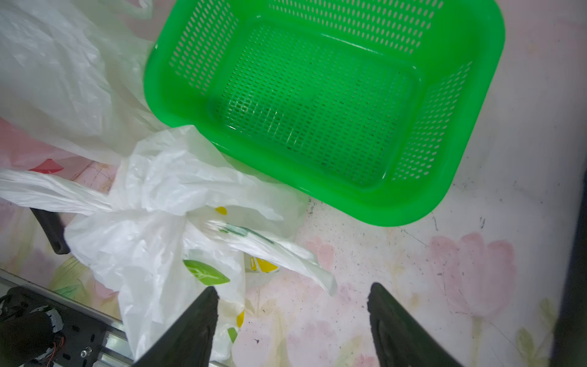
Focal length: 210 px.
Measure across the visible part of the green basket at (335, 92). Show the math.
Real span ≈ 35.8 cm
Edges: (154, 113), (478, 113)
Span in pixels = 478 - 154 = 324 px
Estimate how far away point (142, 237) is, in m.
0.163
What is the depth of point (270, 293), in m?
0.302
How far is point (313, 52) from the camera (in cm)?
33.2
